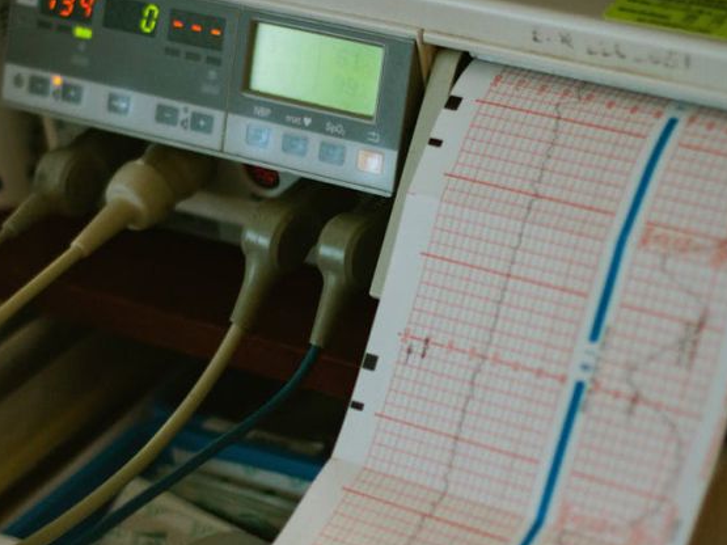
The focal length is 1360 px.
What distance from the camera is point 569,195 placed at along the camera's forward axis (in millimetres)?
716

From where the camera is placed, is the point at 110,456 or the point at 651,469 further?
the point at 110,456

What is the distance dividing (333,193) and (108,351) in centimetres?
23

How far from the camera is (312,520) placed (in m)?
0.70

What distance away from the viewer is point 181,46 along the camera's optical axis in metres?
0.82

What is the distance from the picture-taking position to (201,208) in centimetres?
91

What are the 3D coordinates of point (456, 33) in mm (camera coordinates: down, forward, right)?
(-130, 741, 50)

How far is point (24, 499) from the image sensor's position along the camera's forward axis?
0.89 metres

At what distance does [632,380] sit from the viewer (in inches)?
27.0

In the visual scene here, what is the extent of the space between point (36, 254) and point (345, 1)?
31 cm

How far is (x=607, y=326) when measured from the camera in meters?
0.69

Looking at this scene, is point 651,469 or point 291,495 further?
point 291,495

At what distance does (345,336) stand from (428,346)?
0.13m

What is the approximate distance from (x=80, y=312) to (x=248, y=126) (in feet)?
0.64

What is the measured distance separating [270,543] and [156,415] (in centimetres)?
14

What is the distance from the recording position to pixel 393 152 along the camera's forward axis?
2.52 feet

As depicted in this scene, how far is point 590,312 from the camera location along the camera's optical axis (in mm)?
698

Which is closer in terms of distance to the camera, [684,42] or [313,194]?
[684,42]

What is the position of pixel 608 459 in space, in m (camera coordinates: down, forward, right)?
(0.09, 0.68, 0.12)

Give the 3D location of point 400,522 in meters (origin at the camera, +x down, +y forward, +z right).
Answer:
(0.13, 0.70, 0.02)
